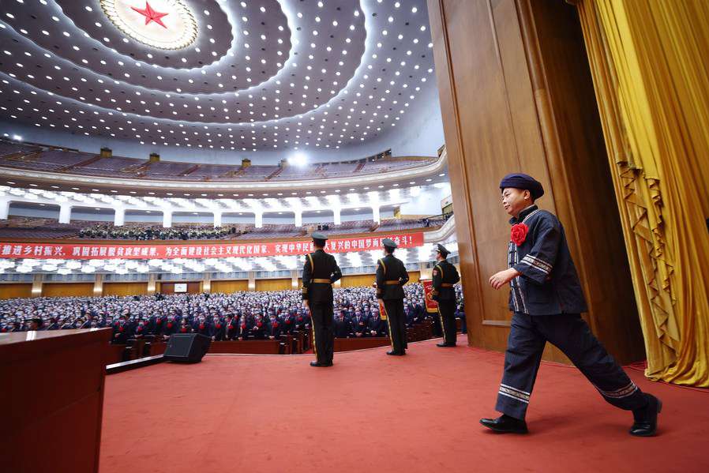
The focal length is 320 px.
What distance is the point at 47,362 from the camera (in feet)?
2.51

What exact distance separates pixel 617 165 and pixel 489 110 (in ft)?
4.77

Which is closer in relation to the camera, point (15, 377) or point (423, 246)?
point (15, 377)

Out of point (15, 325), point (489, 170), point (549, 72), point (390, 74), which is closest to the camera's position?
point (549, 72)

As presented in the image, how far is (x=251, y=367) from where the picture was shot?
3239 millimetres

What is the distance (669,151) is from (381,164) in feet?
77.2

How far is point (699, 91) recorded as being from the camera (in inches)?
86.6

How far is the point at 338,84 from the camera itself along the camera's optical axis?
19.1 meters

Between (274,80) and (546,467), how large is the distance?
67.5 feet

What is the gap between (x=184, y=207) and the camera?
24.0 metres

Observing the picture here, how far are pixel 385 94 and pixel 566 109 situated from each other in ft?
63.1

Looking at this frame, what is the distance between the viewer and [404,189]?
24.3 metres

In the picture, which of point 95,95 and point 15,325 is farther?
point 95,95

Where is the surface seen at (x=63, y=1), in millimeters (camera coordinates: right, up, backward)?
(-11859, 9557, -13202)

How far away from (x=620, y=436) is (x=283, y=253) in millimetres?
16942

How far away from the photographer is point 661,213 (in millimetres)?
2178

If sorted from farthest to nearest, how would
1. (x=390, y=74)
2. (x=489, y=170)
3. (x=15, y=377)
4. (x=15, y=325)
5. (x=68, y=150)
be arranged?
(x=68, y=150)
(x=390, y=74)
(x=15, y=325)
(x=489, y=170)
(x=15, y=377)

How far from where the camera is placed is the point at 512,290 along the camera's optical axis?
1618 millimetres

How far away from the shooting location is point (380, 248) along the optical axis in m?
17.5

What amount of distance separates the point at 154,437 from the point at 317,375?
144 centimetres

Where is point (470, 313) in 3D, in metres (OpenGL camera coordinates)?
(1.40, -0.92, -3.89)

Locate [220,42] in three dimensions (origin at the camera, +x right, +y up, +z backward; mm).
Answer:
(-6501, 9435, -15732)

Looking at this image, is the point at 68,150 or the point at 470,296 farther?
the point at 68,150
